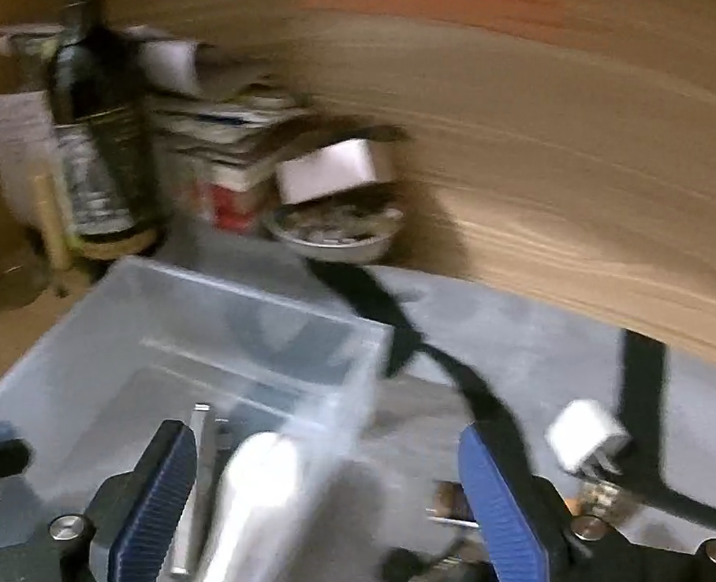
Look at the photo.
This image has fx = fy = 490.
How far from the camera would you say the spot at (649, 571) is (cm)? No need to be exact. 7 centimeters
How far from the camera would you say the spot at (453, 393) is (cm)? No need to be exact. 30 centimeters
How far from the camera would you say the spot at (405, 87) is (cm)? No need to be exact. 38 centimeters
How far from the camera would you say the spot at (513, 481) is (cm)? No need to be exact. 9 centimeters
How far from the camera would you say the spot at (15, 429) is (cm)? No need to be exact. 20 centimeters
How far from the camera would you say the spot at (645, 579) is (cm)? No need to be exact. 6 centimeters
